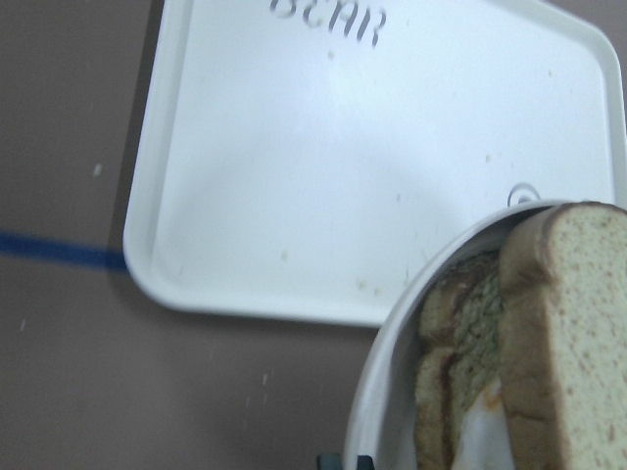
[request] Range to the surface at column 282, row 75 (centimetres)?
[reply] 28.4 cm
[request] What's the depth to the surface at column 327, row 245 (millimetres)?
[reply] 273 mm
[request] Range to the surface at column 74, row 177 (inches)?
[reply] 9.1 in
